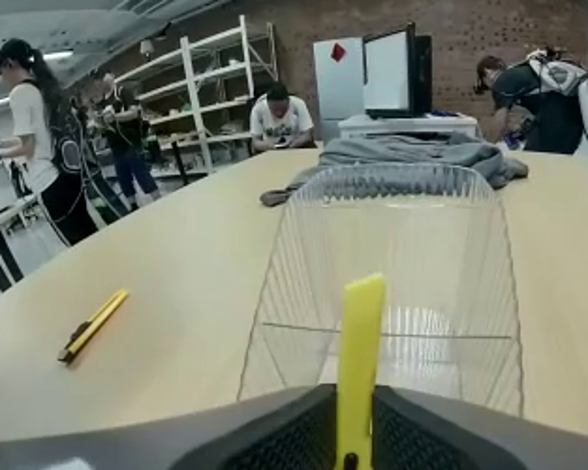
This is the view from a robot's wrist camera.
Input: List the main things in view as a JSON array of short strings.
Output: ["table", "clear ribbed plastic container", "yellow object in the gripper", "yellow and black utility knife", "grey cloth", "people", "white shelves", "monitor", "brick wall"]
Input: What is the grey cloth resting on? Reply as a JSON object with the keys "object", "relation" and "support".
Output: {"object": "grey cloth", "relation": "on", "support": "table"}
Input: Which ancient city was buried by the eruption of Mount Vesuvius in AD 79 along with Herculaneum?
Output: Pompeii
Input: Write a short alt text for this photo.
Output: Gripper holding a yellow object by a clear container
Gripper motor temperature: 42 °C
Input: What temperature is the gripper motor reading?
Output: 42 °C
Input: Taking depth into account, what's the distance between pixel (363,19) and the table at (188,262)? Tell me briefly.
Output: approx 3.80 m
